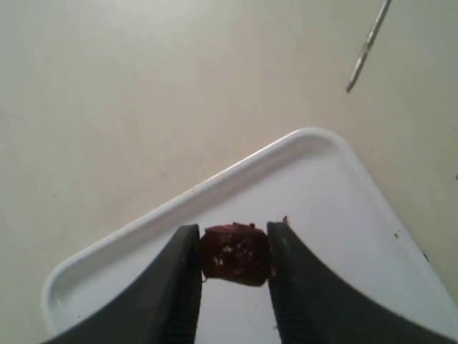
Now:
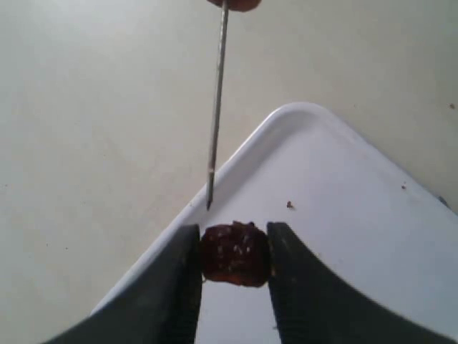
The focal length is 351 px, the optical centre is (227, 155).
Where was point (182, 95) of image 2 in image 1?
[215, 88]
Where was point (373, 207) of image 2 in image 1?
[362, 244]
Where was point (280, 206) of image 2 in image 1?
[277, 217]
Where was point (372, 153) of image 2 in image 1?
[376, 194]
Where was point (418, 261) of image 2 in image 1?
[389, 306]
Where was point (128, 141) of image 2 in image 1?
[149, 114]
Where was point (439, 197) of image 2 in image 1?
[424, 253]
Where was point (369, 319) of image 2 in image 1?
on the gripper
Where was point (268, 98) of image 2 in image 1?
[295, 117]
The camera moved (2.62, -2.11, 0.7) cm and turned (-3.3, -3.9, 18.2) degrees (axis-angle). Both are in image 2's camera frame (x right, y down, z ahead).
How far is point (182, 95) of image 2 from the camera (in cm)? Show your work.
In image 1: (215, 88)
Lens distortion: small
Without the rotation = (215, 88) rotated by (3.3, 3.9, -18.2) degrees = (215, 71)
Shift in x = 215 - 182 = 33 px
Pixels from centre = 215 - 227 = -12 px
Depth = (focal length * move right - pixels from centre * move ahead) / shift = (351 * 2.62 - (-12) * 0.7) / 33 = (919.62 - (-8.4)) / 33 = 928.02 / 33 = 28.1 cm
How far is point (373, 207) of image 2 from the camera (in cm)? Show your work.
In image 1: (362, 244)
Lens distortion: small
Without the rotation = (362, 244) rotated by (3.3, 3.9, -18.2) degrees = (407, 174)
Shift in x = 407 - 373 = 34 px
Pixels from centre = 407 - 227 = 180 px
Depth = (focal length * move right - pixels from centre * move ahead) / shift = (351 * 2.62 - 180 * 0.7) / 34 = (919.62 - 126) / 34 = 793.62 / 34 = 23.3 cm
